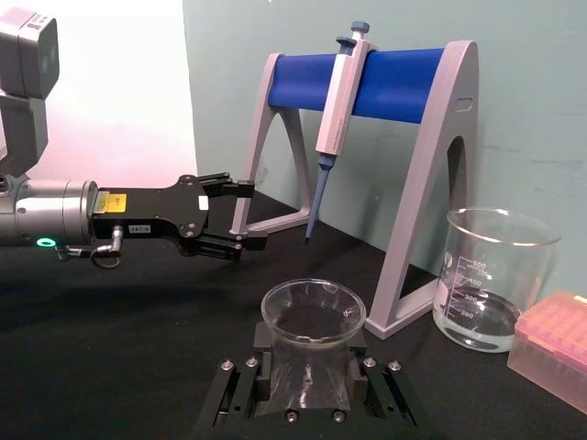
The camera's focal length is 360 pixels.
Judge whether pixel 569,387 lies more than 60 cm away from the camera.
no

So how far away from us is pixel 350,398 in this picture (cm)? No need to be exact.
I'd estimate 15 cm.

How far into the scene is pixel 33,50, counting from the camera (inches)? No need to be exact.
That's 8 in.

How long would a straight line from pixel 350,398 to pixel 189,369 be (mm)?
Estimated: 206 mm.

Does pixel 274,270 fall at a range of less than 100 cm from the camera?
yes

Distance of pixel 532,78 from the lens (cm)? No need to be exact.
34 cm or so.

